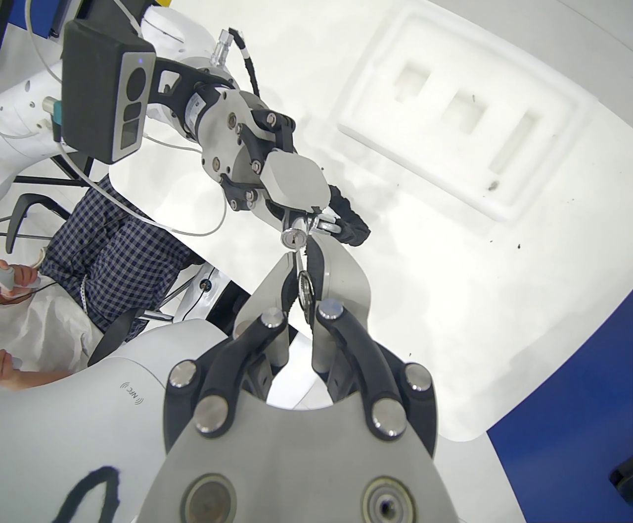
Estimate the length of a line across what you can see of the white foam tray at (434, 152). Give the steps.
Real size ~ 22.7 cm
Edges: (423, 178), (502, 39)
Size in the image = sqrt((502 - 423)**2 + (178 - 39)**2) = 160 px
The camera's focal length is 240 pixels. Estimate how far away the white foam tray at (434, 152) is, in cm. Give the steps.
Distance from the camera = focal length * real size / size in the image = 240 * 22.7 / 160 = 34.0 cm
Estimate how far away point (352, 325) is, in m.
0.081
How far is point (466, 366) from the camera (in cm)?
41.6
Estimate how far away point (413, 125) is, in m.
0.349
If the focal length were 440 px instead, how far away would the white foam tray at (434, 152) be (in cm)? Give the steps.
Distance from the camera = focal length * real size / size in the image = 440 * 22.7 / 160 = 62.4 cm
